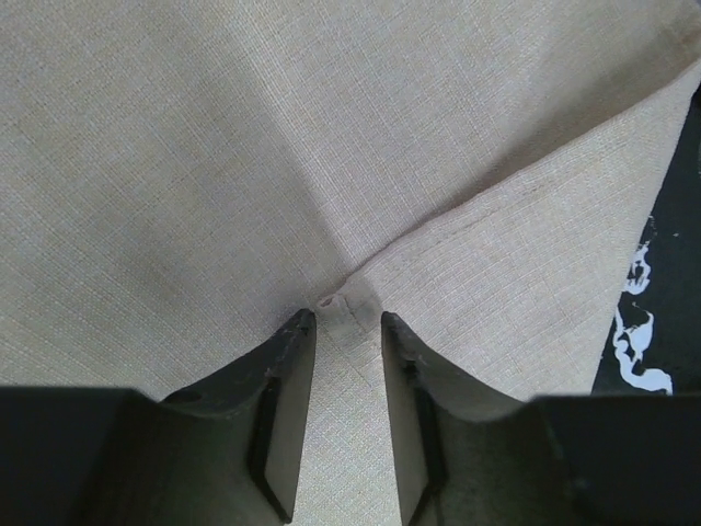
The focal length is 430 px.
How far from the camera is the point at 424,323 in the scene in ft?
0.539

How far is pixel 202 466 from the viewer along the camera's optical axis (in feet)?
0.150

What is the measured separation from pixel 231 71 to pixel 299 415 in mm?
99

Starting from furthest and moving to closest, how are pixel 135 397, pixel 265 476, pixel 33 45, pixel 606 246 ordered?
pixel 606 246 > pixel 33 45 > pixel 265 476 > pixel 135 397

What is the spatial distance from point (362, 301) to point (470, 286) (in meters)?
0.044

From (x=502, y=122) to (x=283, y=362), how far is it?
0.115m

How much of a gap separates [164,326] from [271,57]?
9.0 centimetres

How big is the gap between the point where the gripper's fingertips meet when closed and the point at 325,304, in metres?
0.010

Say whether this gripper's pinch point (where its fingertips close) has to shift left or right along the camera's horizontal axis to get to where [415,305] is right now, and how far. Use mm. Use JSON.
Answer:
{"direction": "right", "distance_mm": 26}

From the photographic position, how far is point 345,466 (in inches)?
6.75

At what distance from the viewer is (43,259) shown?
124 millimetres

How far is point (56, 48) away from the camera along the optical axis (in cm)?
11.3

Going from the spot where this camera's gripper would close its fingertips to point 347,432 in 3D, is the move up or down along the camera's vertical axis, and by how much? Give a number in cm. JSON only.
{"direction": "down", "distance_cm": 4.6}

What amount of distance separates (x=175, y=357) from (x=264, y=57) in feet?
0.326

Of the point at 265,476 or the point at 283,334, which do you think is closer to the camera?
the point at 265,476

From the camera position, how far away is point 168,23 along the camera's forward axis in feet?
0.388

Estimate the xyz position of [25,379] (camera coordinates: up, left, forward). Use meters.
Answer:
(-0.035, 0.101, 0.131)

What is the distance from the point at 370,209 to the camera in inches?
5.80

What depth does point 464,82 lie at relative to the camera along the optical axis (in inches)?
5.70

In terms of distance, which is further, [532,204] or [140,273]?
[532,204]

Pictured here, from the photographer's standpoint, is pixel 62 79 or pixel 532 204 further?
pixel 532 204

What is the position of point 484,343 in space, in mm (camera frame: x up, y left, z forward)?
(-31, -54, 174)

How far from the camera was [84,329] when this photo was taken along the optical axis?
0.132 metres

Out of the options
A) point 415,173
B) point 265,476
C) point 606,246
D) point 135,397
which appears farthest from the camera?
point 606,246

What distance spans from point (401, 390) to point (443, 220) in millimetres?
85

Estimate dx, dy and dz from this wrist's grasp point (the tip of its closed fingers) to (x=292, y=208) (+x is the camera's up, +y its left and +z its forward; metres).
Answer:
(0.038, 0.017, -0.009)

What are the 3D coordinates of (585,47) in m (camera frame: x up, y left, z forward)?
(0.080, -0.085, 0.153)
